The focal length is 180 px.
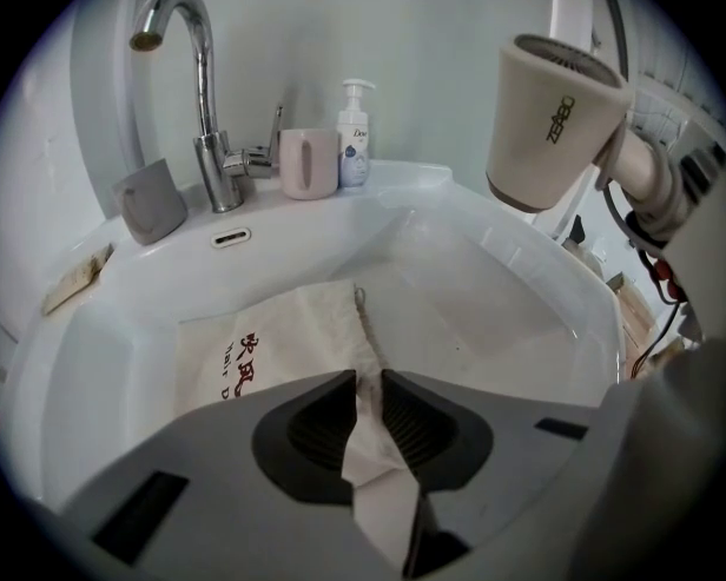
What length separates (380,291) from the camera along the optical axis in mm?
297

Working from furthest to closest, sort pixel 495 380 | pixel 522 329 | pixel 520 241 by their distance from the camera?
pixel 520 241
pixel 522 329
pixel 495 380

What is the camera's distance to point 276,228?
221 mm

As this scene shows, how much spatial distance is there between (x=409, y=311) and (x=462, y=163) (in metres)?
0.662

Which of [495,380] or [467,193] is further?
[467,193]

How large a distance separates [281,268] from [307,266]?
0.040m

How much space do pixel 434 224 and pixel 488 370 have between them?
0.833 ft

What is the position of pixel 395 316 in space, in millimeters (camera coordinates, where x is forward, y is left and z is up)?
(267, -49, -40)

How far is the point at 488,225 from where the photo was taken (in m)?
0.305

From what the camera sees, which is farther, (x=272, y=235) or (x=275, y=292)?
(x=275, y=292)

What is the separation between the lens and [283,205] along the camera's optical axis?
21.4 cm

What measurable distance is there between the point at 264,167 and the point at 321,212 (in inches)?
3.98

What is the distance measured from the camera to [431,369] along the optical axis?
215 mm

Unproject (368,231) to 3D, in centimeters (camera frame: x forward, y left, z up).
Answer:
(29.0, -0.9, 10.0)

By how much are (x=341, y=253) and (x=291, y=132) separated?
18.7 centimetres

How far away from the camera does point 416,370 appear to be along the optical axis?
21.4 cm

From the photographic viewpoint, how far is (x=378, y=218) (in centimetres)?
28.5

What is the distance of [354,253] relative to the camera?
0.302 m

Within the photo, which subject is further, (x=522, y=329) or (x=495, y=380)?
(x=522, y=329)

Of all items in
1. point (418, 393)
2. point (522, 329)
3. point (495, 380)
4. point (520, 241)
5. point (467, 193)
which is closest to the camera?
point (418, 393)

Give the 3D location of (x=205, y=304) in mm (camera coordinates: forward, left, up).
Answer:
(221, 241, -23)

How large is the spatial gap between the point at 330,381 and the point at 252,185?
12.05 inches

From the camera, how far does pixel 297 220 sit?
229mm
